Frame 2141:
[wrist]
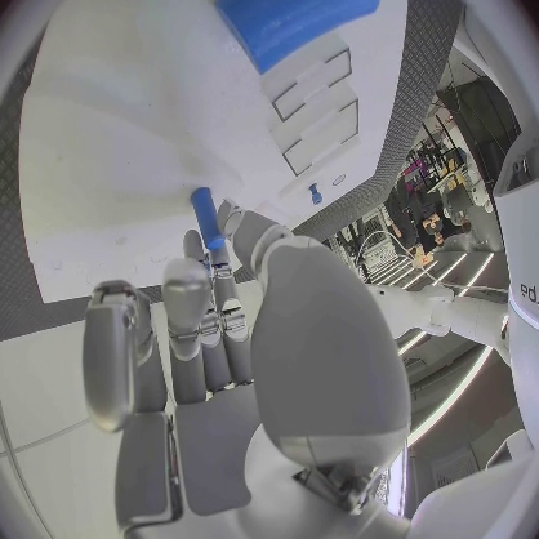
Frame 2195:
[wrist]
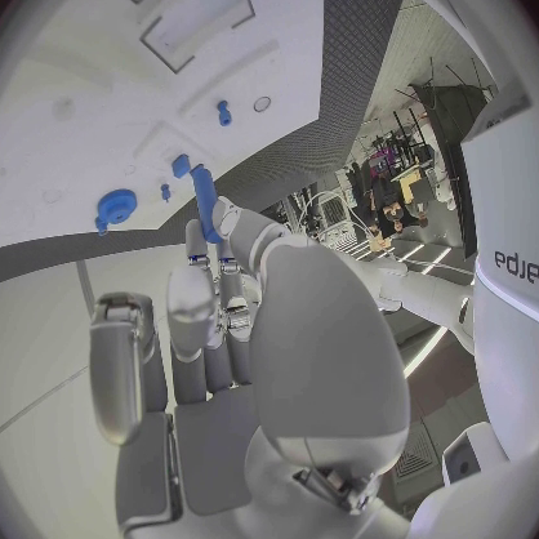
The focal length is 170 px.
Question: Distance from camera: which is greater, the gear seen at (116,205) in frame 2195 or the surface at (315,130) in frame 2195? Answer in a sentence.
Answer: My answer is the surface at (315,130) in frame 2195.

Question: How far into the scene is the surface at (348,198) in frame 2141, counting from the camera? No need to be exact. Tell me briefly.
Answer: Roughly 0.36 meters from the viewpoint.

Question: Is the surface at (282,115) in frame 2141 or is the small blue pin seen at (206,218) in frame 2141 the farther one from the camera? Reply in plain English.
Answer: The small blue pin seen at (206,218) in frame 2141, by depth.

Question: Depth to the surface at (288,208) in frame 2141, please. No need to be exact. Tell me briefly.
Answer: Close to 0.25 meters.

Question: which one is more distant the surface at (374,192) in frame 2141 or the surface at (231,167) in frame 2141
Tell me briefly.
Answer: the surface at (374,192) in frame 2141

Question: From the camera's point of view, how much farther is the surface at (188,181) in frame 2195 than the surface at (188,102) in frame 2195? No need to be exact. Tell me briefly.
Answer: 0.13 meters.

